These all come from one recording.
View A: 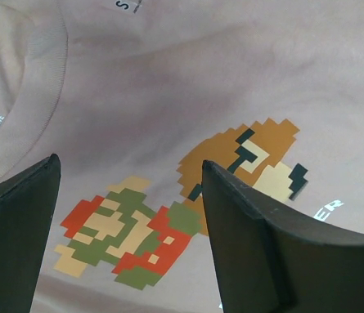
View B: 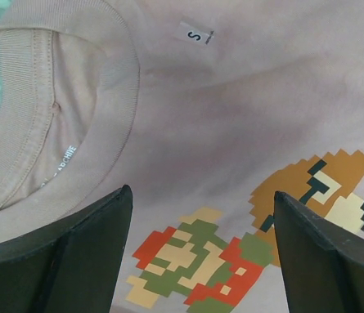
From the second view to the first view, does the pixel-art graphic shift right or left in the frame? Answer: Left
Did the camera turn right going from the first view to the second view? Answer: No
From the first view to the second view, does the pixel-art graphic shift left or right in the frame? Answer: Right
